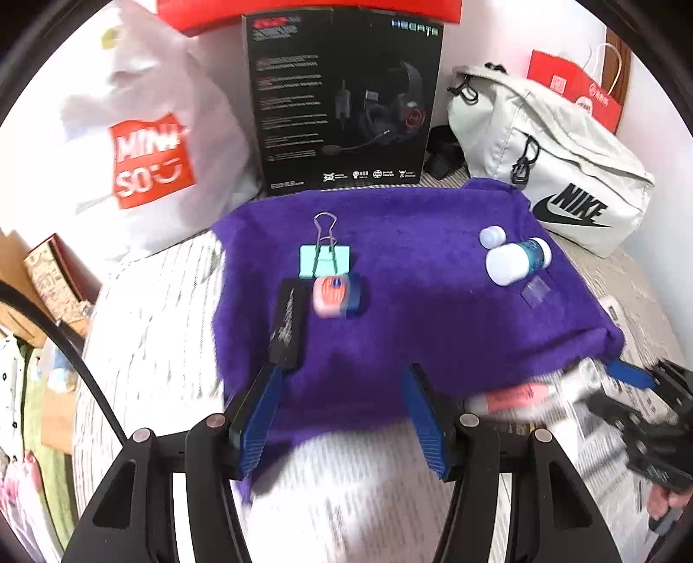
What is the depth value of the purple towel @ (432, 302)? Around 212 millimeters.
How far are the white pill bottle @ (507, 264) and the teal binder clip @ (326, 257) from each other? Around 162 millimeters.
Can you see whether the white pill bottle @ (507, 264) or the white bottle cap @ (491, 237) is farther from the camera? The white bottle cap.
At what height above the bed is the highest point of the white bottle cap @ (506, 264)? Around 40 millimeters.
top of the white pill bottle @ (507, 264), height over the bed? Around 41 millimeters.
